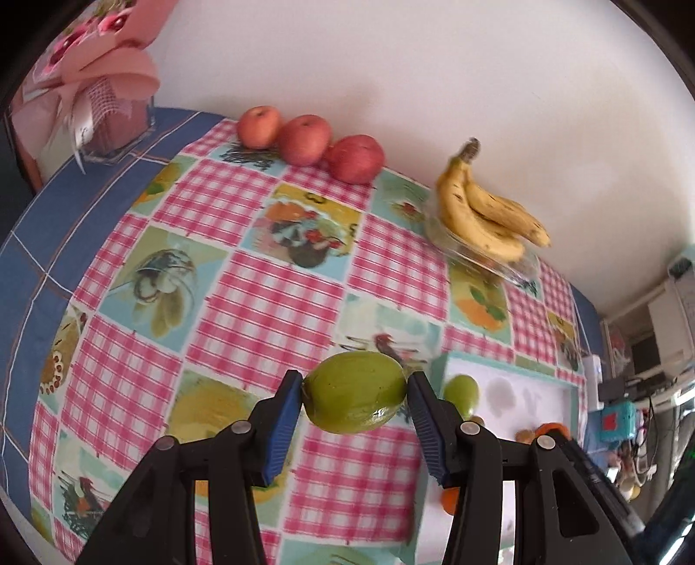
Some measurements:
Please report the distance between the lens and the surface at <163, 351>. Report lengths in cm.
about 19.1 cm
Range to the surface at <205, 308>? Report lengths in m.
about 0.221 m
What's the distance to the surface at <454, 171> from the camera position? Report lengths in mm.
about 280 mm
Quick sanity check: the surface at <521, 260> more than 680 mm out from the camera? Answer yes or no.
no
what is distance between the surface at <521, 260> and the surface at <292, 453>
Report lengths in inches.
about 14.9 in
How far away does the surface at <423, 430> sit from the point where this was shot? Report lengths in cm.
about 8.7 cm
